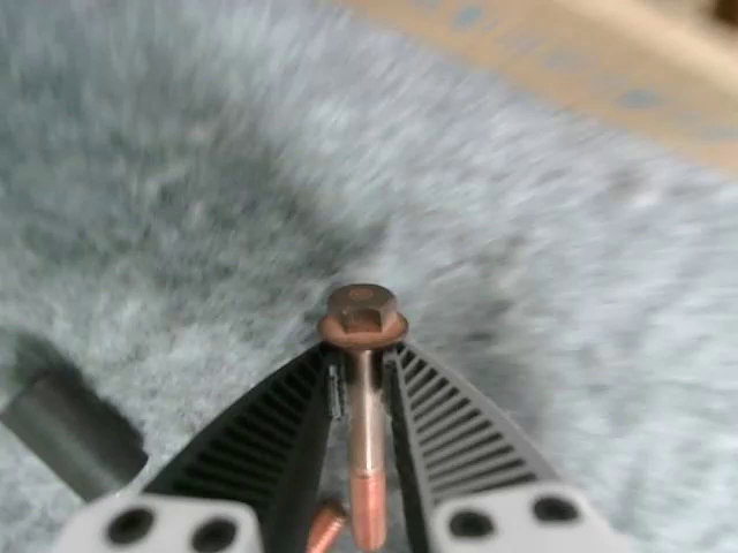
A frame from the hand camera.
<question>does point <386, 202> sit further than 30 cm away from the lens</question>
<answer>No.</answer>
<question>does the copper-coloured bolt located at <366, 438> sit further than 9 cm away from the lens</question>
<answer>Yes.</answer>
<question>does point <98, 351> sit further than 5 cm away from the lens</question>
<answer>Yes.</answer>
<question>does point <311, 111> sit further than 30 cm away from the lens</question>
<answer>No.</answer>
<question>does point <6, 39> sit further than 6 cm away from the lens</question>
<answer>Yes.</answer>
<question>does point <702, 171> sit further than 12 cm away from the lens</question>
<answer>Yes.</answer>
